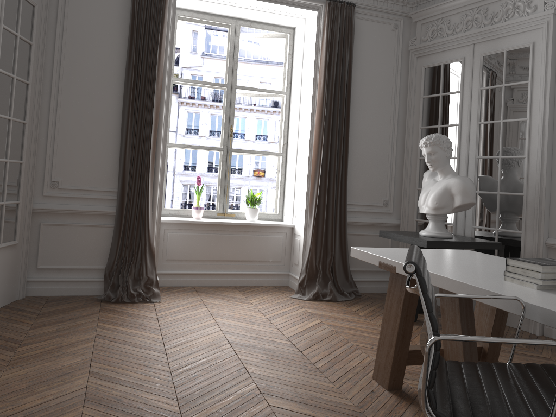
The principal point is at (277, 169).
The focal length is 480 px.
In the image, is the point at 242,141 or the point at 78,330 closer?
the point at 78,330

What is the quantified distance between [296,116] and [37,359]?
3576mm

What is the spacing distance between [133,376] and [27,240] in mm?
2084

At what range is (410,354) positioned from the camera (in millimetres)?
2752

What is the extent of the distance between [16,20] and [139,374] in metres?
2.86

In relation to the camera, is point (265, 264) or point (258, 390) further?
point (265, 264)

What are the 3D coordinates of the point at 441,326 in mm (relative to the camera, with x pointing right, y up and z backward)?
(1393, -1341, -4098)

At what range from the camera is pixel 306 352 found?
10.6ft

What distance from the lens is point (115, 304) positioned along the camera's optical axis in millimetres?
4145

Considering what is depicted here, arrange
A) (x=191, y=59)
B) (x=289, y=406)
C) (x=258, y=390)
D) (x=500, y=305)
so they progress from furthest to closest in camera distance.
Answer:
(x=191, y=59) > (x=258, y=390) > (x=289, y=406) > (x=500, y=305)

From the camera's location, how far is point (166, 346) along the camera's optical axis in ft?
10.4

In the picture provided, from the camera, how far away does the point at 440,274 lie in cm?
222

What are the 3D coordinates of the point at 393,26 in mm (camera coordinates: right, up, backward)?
(1312, 1621, -5433)

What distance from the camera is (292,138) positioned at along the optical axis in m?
5.57

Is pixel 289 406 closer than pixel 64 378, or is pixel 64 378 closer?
pixel 289 406

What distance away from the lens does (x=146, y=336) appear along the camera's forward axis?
3361 millimetres

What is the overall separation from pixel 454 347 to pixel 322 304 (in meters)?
2.06

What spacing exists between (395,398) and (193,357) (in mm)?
1240

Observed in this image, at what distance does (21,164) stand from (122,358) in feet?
6.56

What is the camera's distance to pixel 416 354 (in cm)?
276

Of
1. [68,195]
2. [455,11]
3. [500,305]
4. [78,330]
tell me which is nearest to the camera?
[500,305]

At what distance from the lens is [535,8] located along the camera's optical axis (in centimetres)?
423

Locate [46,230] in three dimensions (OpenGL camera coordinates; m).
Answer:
(-2.07, -0.55, -4.30)
